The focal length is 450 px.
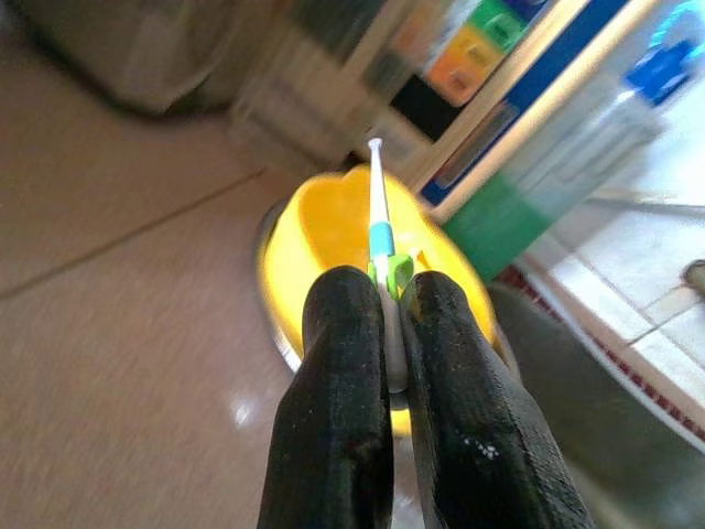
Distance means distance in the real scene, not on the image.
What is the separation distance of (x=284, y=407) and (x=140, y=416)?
100mm

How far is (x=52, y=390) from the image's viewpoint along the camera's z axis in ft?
0.434

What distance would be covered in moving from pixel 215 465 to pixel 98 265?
0.087 m

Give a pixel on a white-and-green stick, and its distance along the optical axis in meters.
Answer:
(379,238), 0.130 meters

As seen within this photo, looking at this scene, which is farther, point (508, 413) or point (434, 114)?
point (434, 114)

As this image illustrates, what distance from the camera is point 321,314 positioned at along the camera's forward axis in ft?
0.272

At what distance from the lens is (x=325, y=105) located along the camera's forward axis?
0.290 metres

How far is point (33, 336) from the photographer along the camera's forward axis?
5.45 inches

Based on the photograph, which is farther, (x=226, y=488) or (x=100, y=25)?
(x=100, y=25)

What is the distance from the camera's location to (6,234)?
0.154 m

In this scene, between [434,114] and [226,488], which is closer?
[226,488]

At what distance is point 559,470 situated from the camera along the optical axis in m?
0.057

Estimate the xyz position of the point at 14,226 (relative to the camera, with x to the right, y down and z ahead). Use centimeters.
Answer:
(-12.2, -1.4, 15.8)

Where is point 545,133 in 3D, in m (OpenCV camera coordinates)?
(0.128, -0.089, 0.297)

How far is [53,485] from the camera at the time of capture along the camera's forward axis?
0.387ft

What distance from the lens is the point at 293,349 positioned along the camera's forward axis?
188 millimetres

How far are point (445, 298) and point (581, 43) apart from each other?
10.27 inches

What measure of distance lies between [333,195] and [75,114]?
0.130 metres
